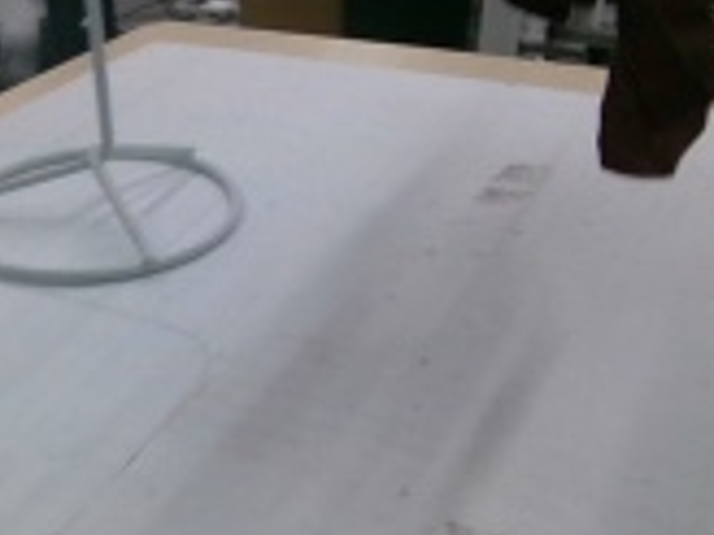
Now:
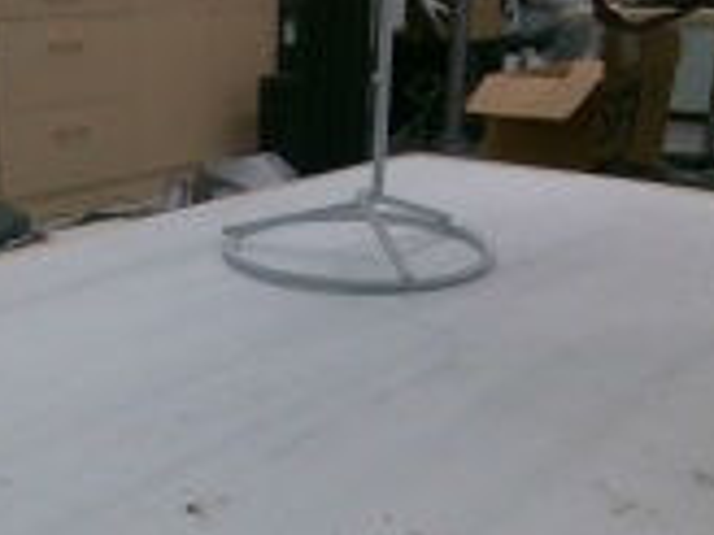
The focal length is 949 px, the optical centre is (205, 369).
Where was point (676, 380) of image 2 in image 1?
[428, 378]
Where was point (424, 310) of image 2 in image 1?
[171, 305]
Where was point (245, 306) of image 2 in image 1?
out of view
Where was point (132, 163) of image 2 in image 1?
out of view
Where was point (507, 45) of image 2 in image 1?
out of view
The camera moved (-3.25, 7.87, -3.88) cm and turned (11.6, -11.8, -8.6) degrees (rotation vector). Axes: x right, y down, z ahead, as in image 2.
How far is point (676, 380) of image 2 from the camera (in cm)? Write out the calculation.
Same point in image 1: (428, 378)
Lens distortion: small
With the camera's turn undone = (428, 378) rotated by (-11.6, 11.8, 8.6) degrees = (638, 634)
Shift in y = 634 − 380 = 254 px
Pixels from centre = 634 − 369 = 265 px
Depth = (focal length × move down − pixels from centre × move ahead) / shift = (949 × 7.87 − 265 × (-3.88)) / 254 = (7468.63 − (-1028.2)) / 254 = 8496.83 / 254 = 33.5 cm
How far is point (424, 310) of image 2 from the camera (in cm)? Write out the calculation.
Same point in image 1: (171, 305)
Lens distortion: small
With the camera's turn undone = (171, 305) rotated by (-11.6, 11.8, 8.6) degrees = (364, 509)
Shift in y = 509 − 310 = 199 px
Pixels from centre = 509 − 369 = 140 px
Depth = (focal length × move down − pixels from centre × move ahead) / shift = (949 × 7.87 − 140 × (-3.88)) / 199 = (7468.63 − (-543.2)) / 199 = 8011.83 / 199 = 40.3 cm
